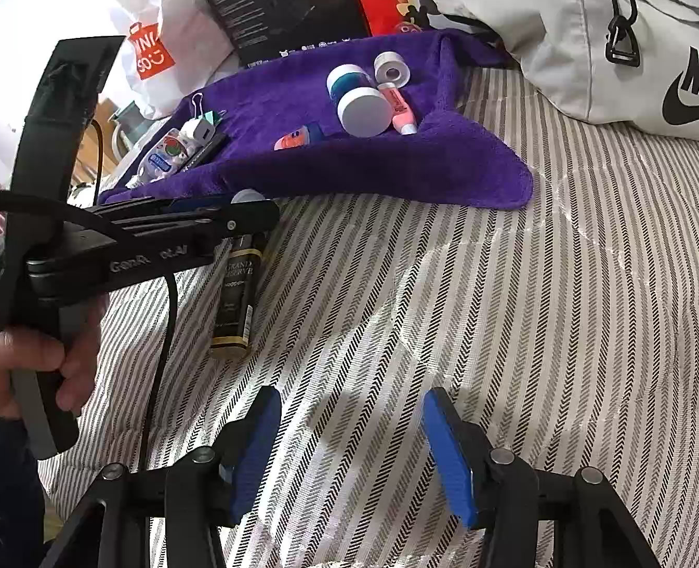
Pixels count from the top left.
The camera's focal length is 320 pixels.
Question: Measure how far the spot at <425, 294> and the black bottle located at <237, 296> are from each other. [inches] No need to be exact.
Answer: 4 in

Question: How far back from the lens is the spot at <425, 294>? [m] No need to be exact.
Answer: 0.14 m

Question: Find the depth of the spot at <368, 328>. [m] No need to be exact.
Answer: 0.14 m

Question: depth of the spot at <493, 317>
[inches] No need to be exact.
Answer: 5 in

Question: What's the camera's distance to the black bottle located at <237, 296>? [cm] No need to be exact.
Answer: 16 cm

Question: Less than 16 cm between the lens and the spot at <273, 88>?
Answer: no

